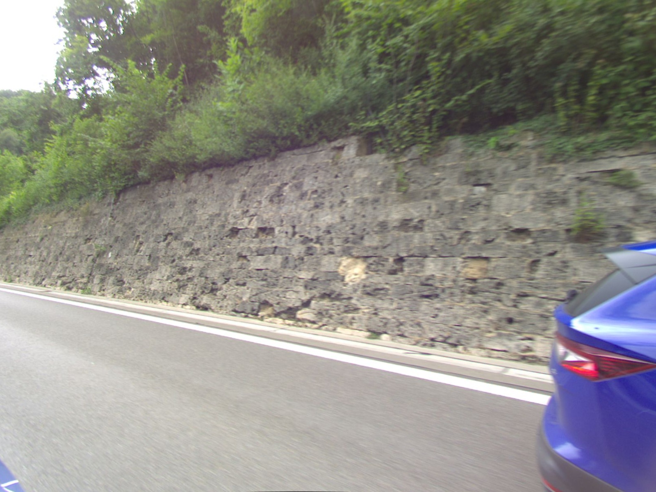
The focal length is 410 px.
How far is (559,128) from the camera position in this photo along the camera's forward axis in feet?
20.7

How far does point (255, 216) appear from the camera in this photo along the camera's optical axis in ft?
32.5

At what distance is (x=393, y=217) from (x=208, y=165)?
22.7 ft

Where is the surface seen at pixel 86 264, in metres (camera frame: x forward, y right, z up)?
(15.03, -9.22, -0.70)

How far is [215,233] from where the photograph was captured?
10.7m

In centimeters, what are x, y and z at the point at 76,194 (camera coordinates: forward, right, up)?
(1798, -1151, 227)

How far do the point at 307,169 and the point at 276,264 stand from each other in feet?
7.40

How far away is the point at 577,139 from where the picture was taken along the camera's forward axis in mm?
6096

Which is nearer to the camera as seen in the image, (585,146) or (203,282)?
(585,146)

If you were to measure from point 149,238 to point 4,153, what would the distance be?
46635 mm

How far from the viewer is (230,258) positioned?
9.89 metres

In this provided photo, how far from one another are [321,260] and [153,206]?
785cm

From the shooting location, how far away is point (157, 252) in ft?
39.7

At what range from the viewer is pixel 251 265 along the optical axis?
933cm

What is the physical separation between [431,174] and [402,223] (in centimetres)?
99

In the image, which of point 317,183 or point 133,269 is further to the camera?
point 133,269

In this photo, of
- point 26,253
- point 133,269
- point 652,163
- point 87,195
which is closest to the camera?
point 652,163

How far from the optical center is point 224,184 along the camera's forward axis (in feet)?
37.0

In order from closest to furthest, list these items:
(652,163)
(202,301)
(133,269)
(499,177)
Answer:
(652,163) < (499,177) < (202,301) < (133,269)

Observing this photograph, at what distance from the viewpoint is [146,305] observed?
11148mm

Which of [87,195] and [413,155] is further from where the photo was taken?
[87,195]

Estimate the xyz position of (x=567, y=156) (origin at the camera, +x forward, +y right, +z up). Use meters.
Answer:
(6.05, 3.39, 1.24)

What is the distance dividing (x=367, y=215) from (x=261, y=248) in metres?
2.76
